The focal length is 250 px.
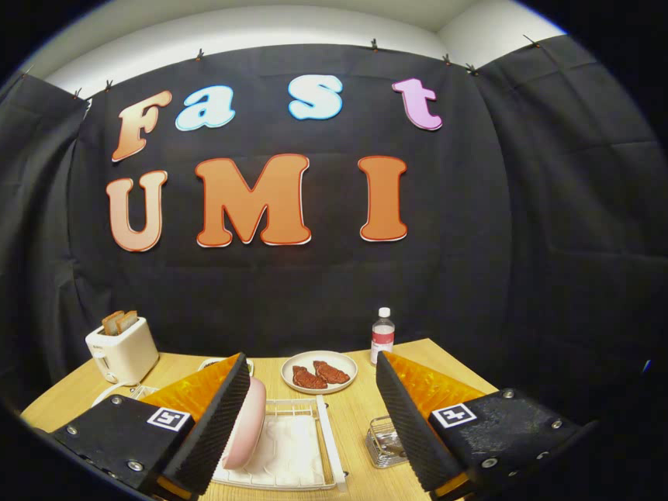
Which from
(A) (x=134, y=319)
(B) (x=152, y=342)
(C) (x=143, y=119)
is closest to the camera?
(A) (x=134, y=319)

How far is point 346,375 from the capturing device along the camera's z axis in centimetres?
54.2

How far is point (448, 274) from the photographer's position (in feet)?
2.530

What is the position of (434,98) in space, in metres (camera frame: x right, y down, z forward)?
(0.394, -0.653, 0.736)

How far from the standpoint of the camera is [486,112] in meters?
0.716

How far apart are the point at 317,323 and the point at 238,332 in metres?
0.247

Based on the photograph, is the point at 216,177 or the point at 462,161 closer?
the point at 216,177

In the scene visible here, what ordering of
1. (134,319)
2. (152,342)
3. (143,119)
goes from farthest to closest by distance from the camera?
(143,119), (152,342), (134,319)

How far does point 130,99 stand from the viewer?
22.47 inches

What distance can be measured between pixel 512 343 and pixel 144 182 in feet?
4.685

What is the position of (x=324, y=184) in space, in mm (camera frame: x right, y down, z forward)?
(-24, -214, 704)

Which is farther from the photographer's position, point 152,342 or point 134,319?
point 152,342

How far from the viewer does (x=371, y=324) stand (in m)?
0.751

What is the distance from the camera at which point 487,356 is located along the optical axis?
77.5 centimetres

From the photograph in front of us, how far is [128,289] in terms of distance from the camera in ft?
2.119

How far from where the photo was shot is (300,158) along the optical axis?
68.7 cm

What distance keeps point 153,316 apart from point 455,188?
44.22 inches

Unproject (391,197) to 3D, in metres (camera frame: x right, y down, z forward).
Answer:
(0.173, -0.181, 0.732)

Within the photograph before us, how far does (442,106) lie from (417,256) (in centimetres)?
64.7

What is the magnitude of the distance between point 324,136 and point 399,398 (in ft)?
2.515

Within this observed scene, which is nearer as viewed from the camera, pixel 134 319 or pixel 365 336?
pixel 134 319

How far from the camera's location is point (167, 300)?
669 millimetres

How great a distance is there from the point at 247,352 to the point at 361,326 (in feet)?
1.218
